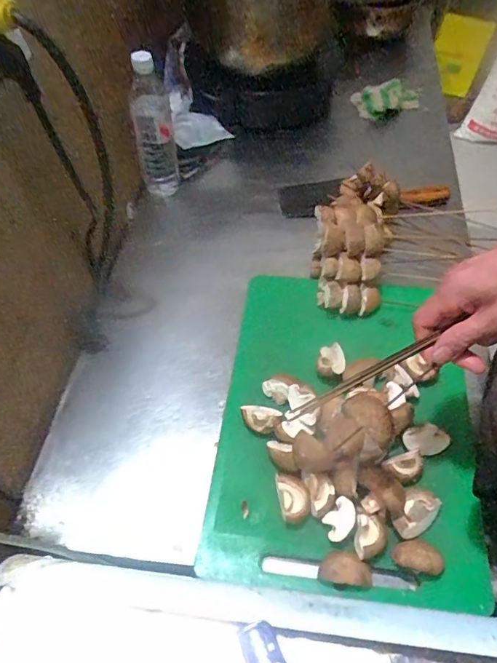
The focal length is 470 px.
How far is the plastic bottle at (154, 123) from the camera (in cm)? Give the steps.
Edges: (139, 49), (165, 196)
Real size ≈ 25.5 cm
Apparent size = sqrt((165 - 139)^2 + (196 - 49)^2) = 149 px
Depth = focal length * real size / apparent size = 470 * 25.5 / 149 = 80.4 cm
